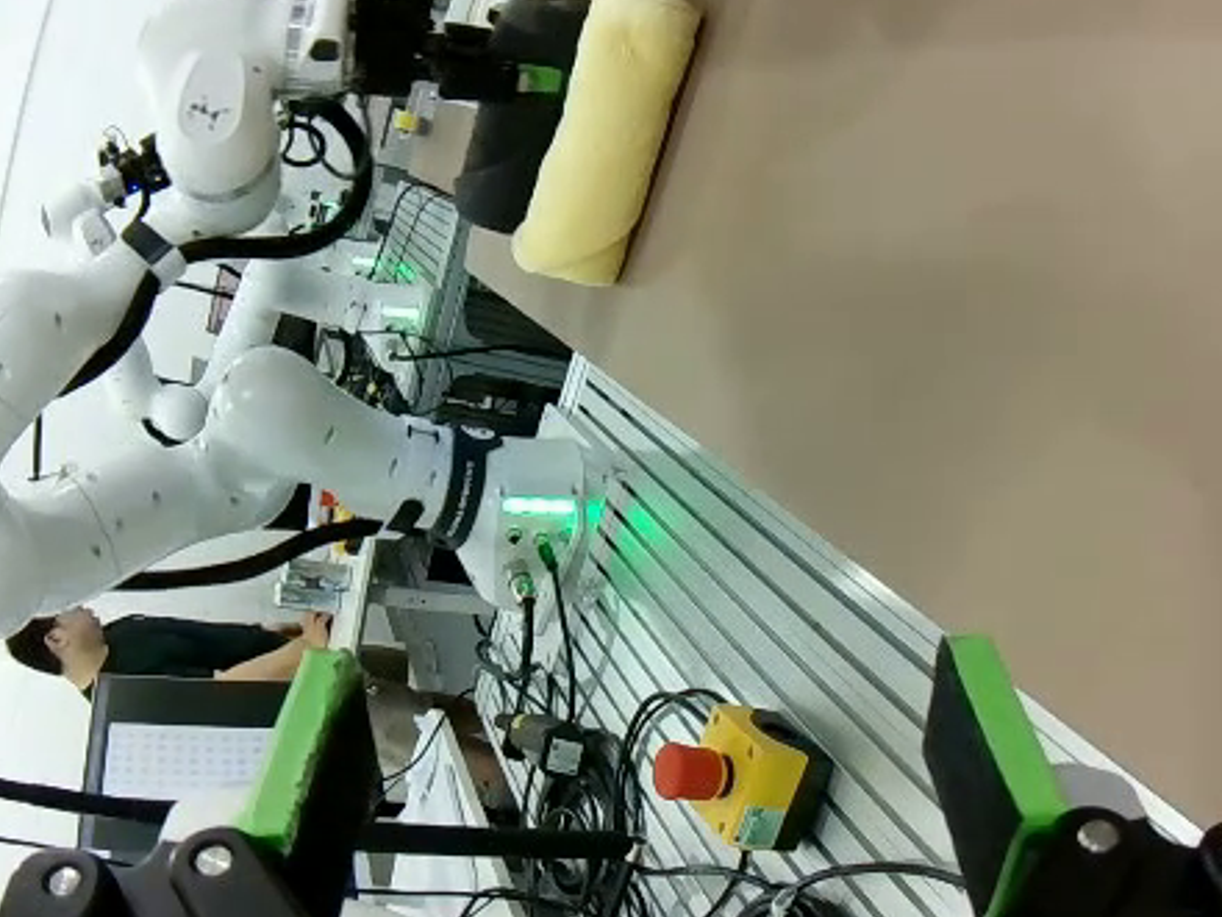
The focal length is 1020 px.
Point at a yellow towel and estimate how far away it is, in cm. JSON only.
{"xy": [640, 31], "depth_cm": 64.1}
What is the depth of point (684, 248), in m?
0.632
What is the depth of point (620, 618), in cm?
93.6
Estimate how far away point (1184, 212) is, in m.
0.300
